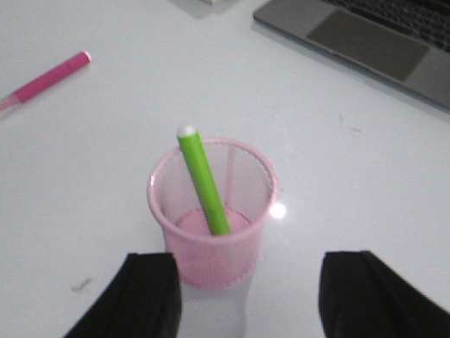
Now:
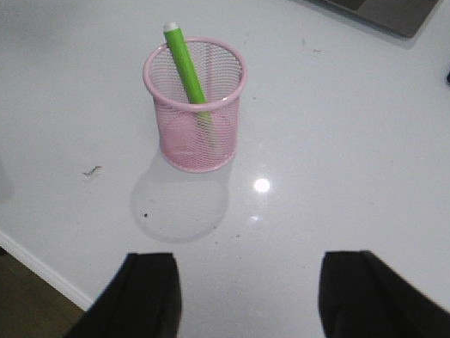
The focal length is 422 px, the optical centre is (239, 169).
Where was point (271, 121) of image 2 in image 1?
[301, 222]
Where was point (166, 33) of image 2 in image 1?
[179, 138]
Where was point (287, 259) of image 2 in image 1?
out of view
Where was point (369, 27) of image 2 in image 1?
[418, 101]
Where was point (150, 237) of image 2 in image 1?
out of view
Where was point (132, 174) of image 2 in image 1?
hidden
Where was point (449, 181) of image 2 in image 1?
out of view
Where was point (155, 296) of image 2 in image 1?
on the gripper
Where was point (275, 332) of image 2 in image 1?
out of view
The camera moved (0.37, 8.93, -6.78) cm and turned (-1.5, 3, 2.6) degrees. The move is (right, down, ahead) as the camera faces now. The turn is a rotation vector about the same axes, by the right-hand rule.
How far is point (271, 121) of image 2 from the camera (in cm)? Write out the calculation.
Match in image 1: (301, 222)
Lens distortion: small
With the camera's turn undone = (301, 222) rotated by (1.5, -3, -2.6) degrees = (281, 208)
Parallax in y = 208 - 121 = 87 px
Pixels from centre = 208 - 169 = 39 px
Depth = (focal length * move down - pixels from centre * move ahead) / parallax = (422 * 8.93 - 39 * (-6.78)) / 87 = (3768.46 - (-264.42)) / 87 = 4032.88 / 87 = 46.4 cm
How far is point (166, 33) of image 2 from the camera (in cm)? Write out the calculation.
Match in image 1: (179, 138)
Lens distortion: small
With the camera's turn undone = (179, 138) rotated by (1.5, -3, -2.6) degrees = (154, 130)
Parallax in y = 130 - 33 = 97 px
Pixels from centre = 130 - 169 = -39 px
Depth = (focal length * move down - pixels from centre * move ahead) / parallax = (422 * 8.93 - (-39) * (-6.78)) / 97 = (3768.46 - 264.42) / 97 = 3504.04 / 97 = 36.1 cm
